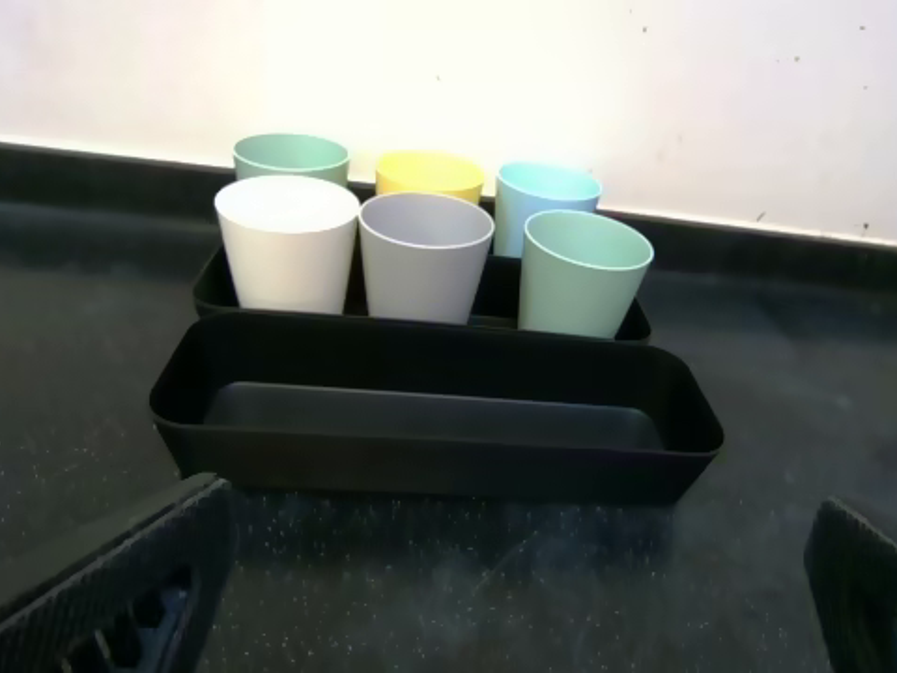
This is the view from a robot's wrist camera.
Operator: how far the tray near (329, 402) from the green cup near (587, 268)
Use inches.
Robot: Somewhere around 6.5 in.
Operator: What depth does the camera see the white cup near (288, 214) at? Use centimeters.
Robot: The white cup near (288, 214) sits about 36.6 cm away.
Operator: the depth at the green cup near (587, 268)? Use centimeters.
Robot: Its depth is about 34.3 cm.
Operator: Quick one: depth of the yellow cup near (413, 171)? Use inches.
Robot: Maybe 18.1 in.
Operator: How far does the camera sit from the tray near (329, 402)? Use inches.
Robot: Its depth is about 13.5 in.
